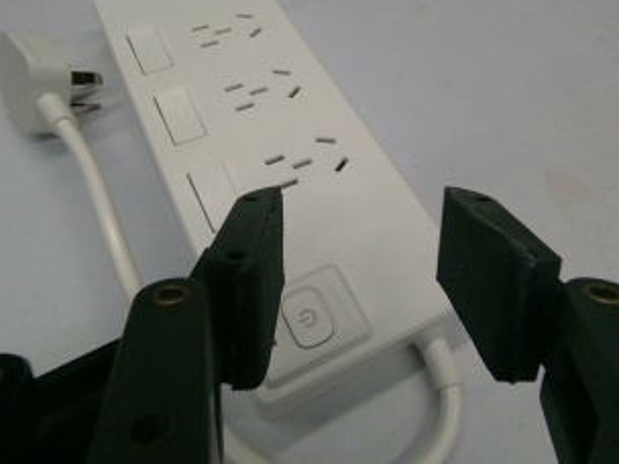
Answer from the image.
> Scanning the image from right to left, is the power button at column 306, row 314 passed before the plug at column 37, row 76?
yes
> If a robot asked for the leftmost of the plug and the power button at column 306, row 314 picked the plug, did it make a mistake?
no
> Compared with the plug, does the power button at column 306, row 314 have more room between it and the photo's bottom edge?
no
